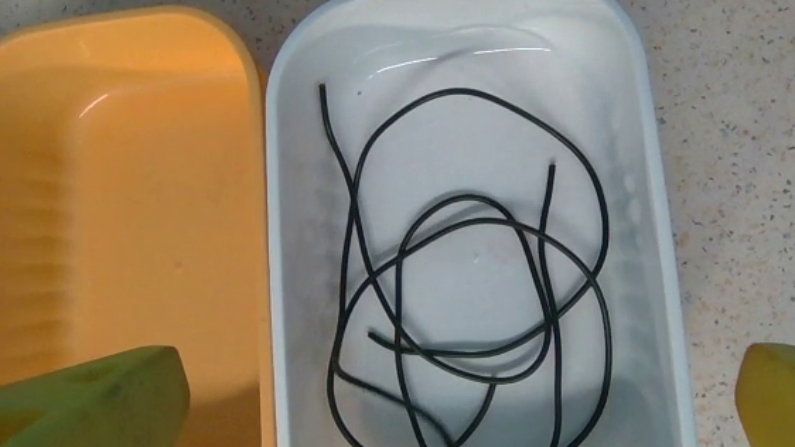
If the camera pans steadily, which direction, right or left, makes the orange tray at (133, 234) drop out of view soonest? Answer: Right
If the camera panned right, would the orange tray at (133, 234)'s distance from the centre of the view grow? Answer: Yes
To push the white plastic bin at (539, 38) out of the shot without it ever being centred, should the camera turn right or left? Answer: Left
